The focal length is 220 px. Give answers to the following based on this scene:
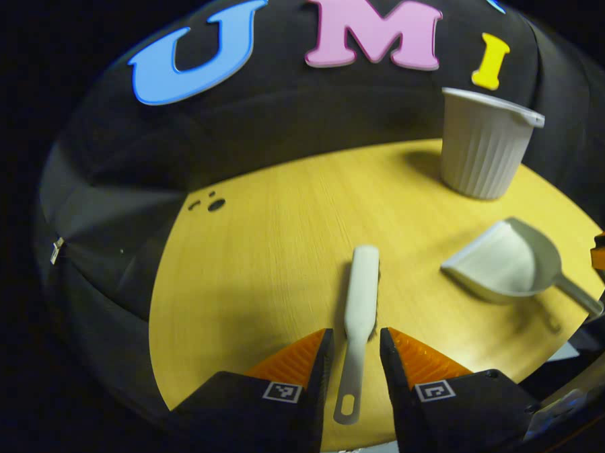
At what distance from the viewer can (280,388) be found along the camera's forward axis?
0.062m

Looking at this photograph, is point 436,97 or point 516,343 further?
point 436,97

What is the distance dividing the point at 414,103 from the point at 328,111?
21.0cm

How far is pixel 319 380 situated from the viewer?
0.072 meters

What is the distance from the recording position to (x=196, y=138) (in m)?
0.379

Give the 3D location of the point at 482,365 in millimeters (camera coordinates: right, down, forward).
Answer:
(178, 172, 119)

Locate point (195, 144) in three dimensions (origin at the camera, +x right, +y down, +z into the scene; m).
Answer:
(-0.239, -0.195, 0.390)

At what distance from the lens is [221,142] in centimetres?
40.6

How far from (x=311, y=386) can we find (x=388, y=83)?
535mm

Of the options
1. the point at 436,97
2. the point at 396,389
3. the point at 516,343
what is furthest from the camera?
the point at 436,97

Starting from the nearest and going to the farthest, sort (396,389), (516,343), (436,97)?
(396,389) → (516,343) → (436,97)

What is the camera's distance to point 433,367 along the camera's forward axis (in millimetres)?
67

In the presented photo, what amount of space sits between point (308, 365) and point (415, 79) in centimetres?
56.5

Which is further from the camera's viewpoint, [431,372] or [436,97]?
[436,97]

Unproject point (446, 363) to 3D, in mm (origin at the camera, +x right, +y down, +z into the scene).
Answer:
(65, 77, 66)

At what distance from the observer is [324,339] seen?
0.380ft

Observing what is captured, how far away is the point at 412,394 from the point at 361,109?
20.10 inches

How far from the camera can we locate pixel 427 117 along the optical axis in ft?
1.356

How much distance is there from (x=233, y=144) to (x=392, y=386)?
487mm

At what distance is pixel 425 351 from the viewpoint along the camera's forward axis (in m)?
0.083

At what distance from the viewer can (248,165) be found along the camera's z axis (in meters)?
0.476

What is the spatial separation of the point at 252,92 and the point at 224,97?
0.054 metres
